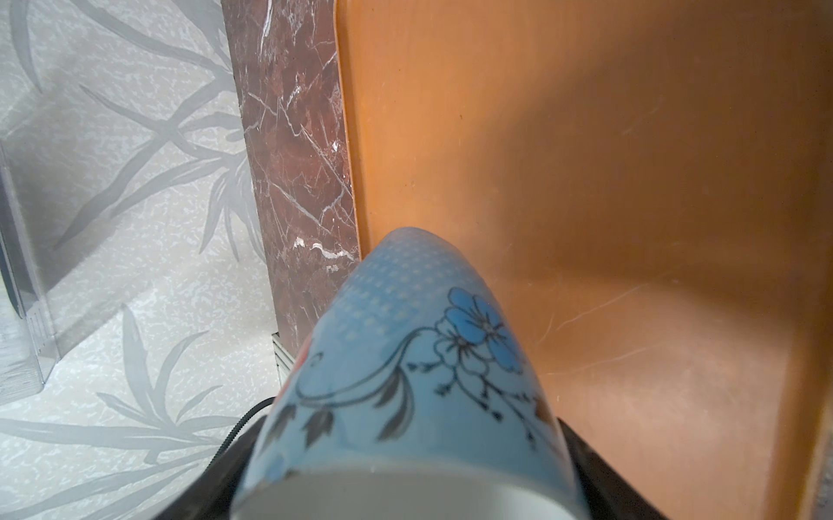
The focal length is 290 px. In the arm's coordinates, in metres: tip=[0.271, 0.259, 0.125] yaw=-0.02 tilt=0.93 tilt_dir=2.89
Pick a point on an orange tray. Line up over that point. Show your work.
Orange tray: pixel (603, 141)
Going straight down, the gripper lands at: (559, 325)
Gap right in the image ≈ 0.006 m
Gap up in the image ≈ 0.087 m
Image right, in the arm's axes = (cos(yaw), sin(yaw)) = (cos(-0.02), sin(-0.02)) = (1.000, -0.020)
Image up, in the arm's axes = (-sin(yaw), cos(yaw)) = (0.020, 1.000)
Move = gap right × image right + gap up × image up = 0.006 × (1.000, -0.020) + 0.087 × (0.020, 1.000) = (0.008, 0.087) m
New position = tip + move = (0.271, 0.259) + (0.008, 0.087) = (0.279, 0.346) m
Length of the move = √(0.008² + 0.087²) = 0.087 m
Already lined up (within 0.02 m)? 0.087 ≥ 0.02, so no
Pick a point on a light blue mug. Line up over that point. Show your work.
Light blue mug: pixel (432, 367)
Going straight down, the gripper lands at: (559, 325)
Gap right in the image ≈ 0.021 m, ignoring height (the point only appears left of the landing spot because of the viewpoint)
Gap up in the image ≈ 0.037 m, ignoring height (the point only appears below the landing spot because of the viewpoint)
Image right, in the arm's axes = (cos(yaw), sin(yaw)) = (cos(-0.02), sin(-0.02)) = (1.000, -0.020)
Image up, in the arm's axes = (-sin(yaw), cos(yaw)) = (0.020, 1.000)
Move = gap right × image right + gap up × image up = 0.021 × (1.000, -0.020) + 0.037 × (0.020, 1.000) = (0.022, 0.037) m
New position = tip + move = (0.271, 0.259) + (0.022, 0.037) = (0.293, 0.296) m
Length of the move = √(0.022² + 0.037²) = 0.043 m
Already lined up (within 0.02 m)? 0.043 ≥ 0.02, so no
